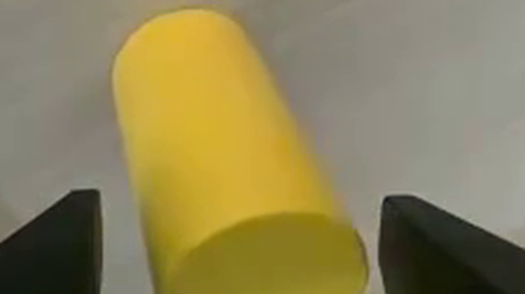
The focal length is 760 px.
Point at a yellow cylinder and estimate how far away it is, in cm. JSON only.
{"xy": [234, 187], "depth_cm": 9.7}
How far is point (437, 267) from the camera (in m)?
0.086
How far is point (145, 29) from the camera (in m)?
0.148
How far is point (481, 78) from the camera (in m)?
0.173
